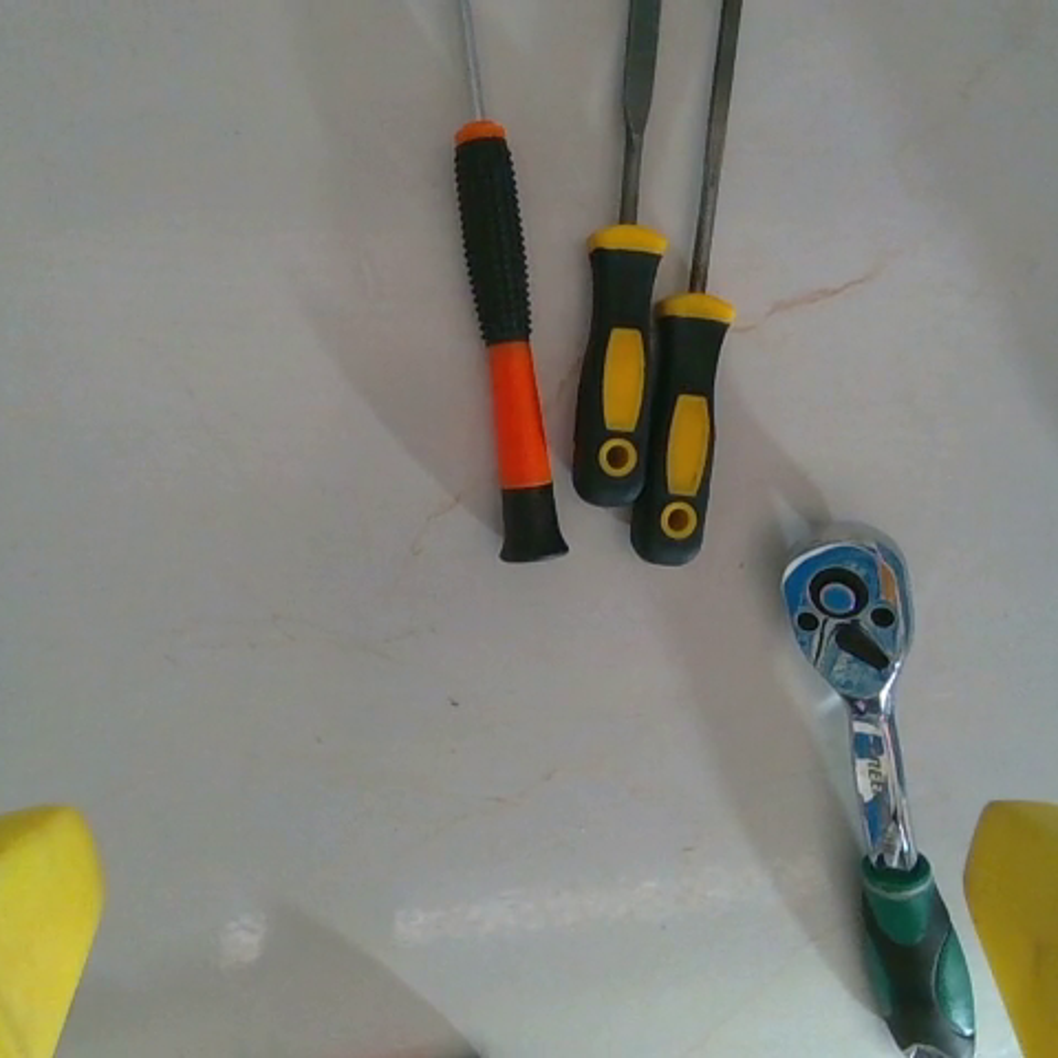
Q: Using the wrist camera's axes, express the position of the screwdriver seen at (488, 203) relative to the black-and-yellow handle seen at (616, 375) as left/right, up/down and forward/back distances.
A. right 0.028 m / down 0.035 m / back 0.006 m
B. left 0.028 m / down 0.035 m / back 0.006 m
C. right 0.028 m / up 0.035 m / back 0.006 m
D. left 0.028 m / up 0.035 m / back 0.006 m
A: D. left 0.028 m / up 0.035 m / back 0.006 m
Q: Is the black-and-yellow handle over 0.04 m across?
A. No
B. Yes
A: A. No
